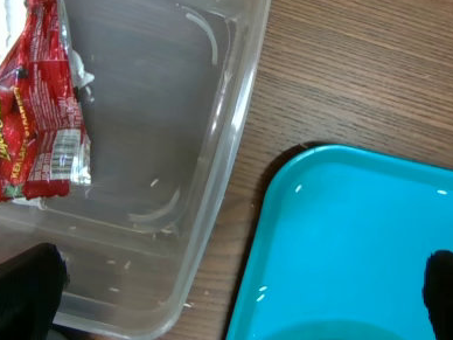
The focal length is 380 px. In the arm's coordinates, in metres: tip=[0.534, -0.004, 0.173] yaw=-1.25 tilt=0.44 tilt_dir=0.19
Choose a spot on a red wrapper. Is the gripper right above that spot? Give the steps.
Red wrapper: pixel (29, 145)
Where the gripper would land: (228, 174)
Error right in the image ≈ -0.119 m
Error up in the image ≈ 0.022 m
Image right, in the arm's axes = (cos(yaw), sin(yaw)) = (cos(-1.25), sin(-1.25)) = (0.315, -0.949)
Image up, in the arm's axes = (-sin(yaw), cos(yaw)) = (0.949, 0.315)
Move = error right × image right + error up × image up = -0.119 × (0.315, -0.949) + 0.022 × (0.949, 0.315) = (-0.017, 0.120) m
Target = tip + move = (0.534, -0.004) + (-0.017, 0.120) = (0.517, 0.116) m
Length of the move = √((-0.017)² + 0.120²) = 0.121 m
Lined up (within 0.02 m)? 0.121 ≥ 0.02, so no
